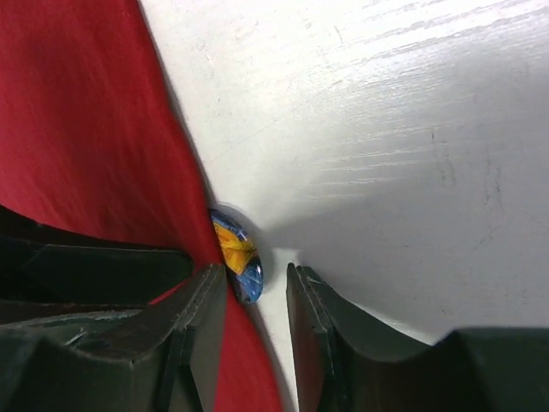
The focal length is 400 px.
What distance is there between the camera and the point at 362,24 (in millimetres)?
97

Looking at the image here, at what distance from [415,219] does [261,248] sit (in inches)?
2.58

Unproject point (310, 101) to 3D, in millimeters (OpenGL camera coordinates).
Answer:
(10, 30, -116)

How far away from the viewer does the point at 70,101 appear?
192mm

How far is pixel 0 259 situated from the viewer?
178 mm

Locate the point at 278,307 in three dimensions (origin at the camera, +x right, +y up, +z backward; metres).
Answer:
(0.001, -0.044, -0.174)

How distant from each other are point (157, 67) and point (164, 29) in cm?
1.5

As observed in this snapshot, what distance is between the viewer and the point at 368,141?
0.111m

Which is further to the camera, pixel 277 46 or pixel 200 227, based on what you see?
pixel 200 227

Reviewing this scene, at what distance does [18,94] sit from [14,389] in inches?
9.71

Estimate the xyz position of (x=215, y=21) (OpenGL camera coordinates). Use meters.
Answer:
(-0.018, 0.057, -0.121)

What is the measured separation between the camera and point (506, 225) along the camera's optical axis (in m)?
0.100

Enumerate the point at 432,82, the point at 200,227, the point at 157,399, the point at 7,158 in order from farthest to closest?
the point at 7,158 > the point at 200,227 > the point at 432,82 > the point at 157,399

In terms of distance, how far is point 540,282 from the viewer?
10.2cm

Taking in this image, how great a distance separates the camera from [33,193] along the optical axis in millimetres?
290

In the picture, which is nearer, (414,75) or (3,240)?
(414,75)

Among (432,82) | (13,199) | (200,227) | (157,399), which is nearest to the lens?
(157,399)

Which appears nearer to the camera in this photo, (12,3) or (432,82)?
(432,82)

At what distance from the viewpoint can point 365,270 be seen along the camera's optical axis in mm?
134

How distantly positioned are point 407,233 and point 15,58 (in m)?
0.216

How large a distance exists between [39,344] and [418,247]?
105 mm

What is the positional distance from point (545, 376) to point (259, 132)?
0.362 feet

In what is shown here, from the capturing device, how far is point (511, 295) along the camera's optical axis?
10.8cm
